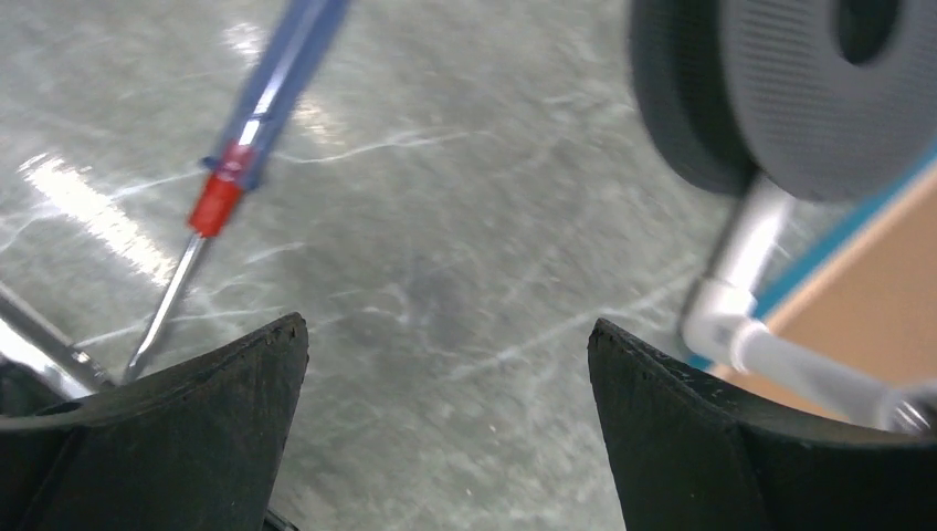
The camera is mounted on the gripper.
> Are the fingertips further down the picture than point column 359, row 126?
Yes.
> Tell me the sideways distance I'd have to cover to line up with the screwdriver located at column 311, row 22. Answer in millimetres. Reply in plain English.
The lateral offset of the screwdriver located at column 311, row 22 from the gripper fingertips is 60 millimetres to the left.
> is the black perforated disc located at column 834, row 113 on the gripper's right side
yes
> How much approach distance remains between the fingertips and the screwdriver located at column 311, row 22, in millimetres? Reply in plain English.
The approach-axis offset between the TCP and the screwdriver located at column 311, row 22 is 121 millimetres.
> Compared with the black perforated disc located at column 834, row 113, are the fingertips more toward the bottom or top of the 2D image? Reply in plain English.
The fingertips are closer to the bottom edge than the black perforated disc located at column 834, row 113.
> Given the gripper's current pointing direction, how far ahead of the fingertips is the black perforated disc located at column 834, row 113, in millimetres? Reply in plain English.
The axial distance from the jaws to the black perforated disc located at column 834, row 113 is 139 millimetres.
